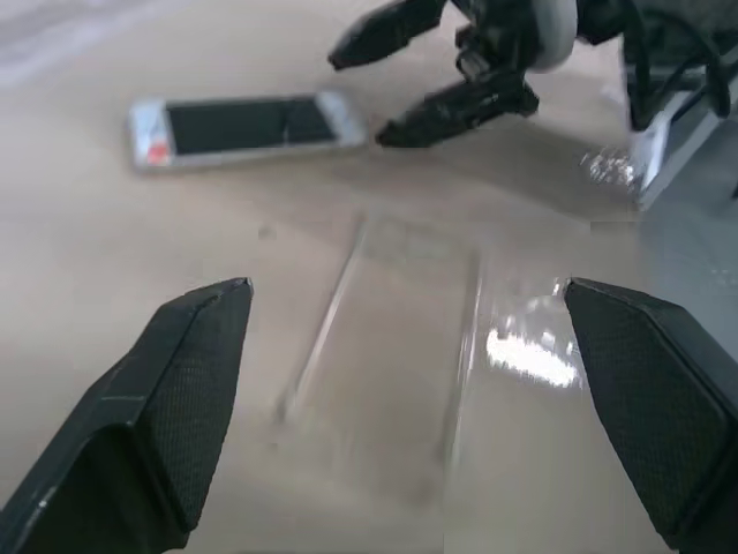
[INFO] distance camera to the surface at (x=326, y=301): 0.191 m.
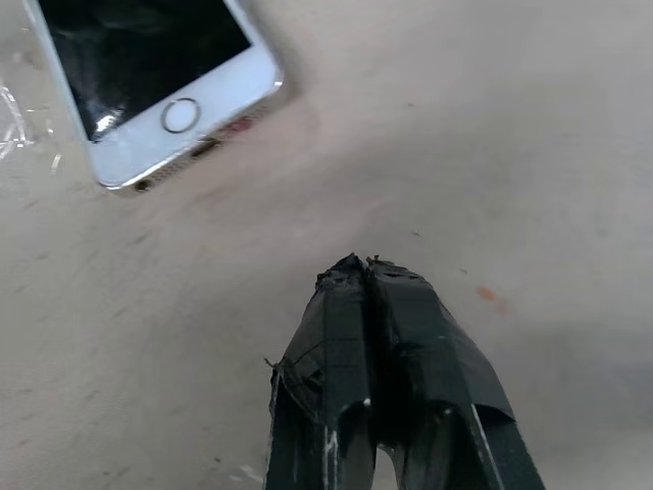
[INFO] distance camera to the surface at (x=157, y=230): 0.120 m.
